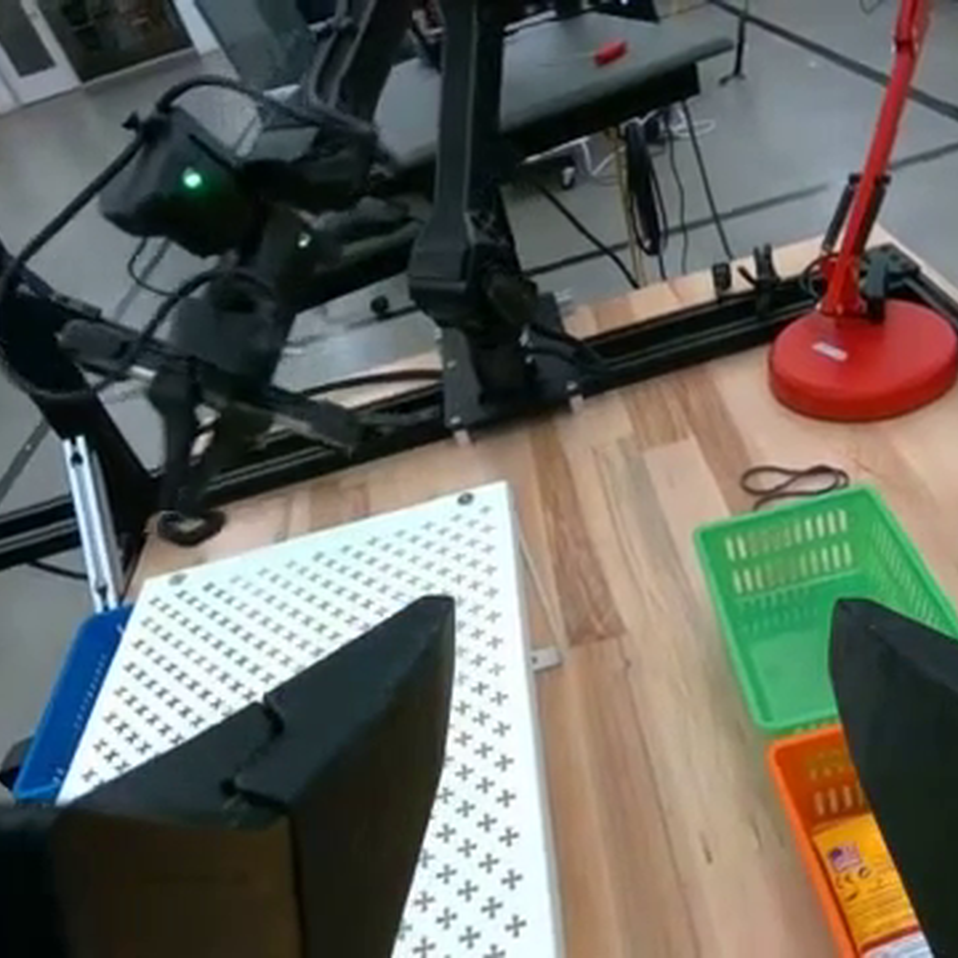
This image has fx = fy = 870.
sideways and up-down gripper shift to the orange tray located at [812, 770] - right: 10.8 centimeters, down: 21.5 centimeters
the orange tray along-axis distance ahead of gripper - 23.9 centimeters
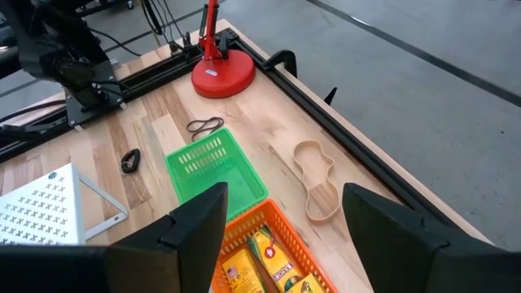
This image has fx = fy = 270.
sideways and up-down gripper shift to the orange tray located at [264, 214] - left: 0.5 centimeters, down: 15.5 centimeters
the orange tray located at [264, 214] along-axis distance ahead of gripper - 20.9 centimeters
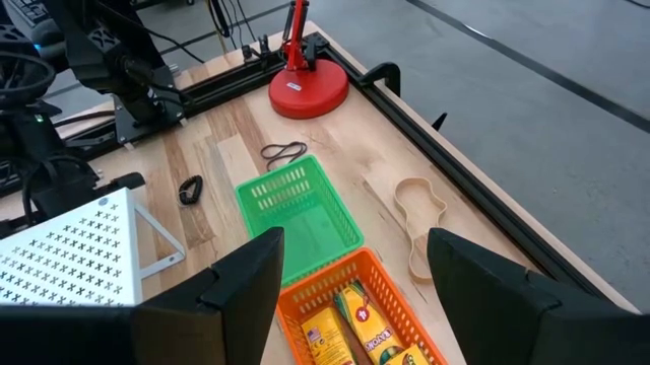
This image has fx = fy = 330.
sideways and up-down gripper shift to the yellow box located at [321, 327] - left: 1.5 centimeters, down: 20.3 centimeters
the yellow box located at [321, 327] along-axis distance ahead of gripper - 17.1 centimeters
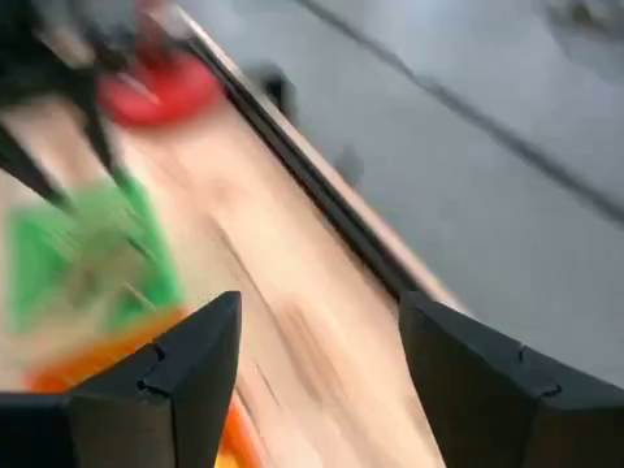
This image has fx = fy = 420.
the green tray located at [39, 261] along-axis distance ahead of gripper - 23.6 centimeters
